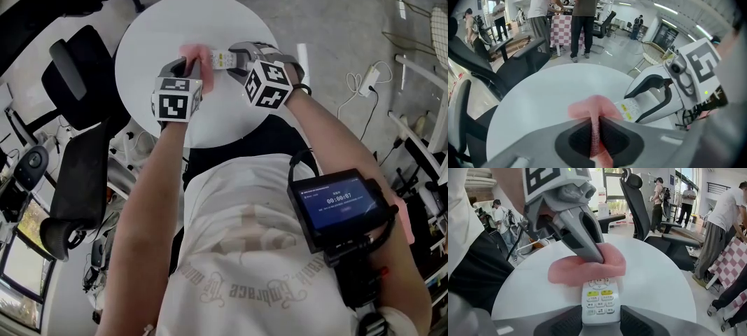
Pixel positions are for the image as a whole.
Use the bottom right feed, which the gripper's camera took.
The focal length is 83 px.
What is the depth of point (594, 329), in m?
0.10
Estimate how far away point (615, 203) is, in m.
2.74
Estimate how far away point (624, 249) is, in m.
0.26
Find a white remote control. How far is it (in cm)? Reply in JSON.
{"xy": [600, 299], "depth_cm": 8.2}
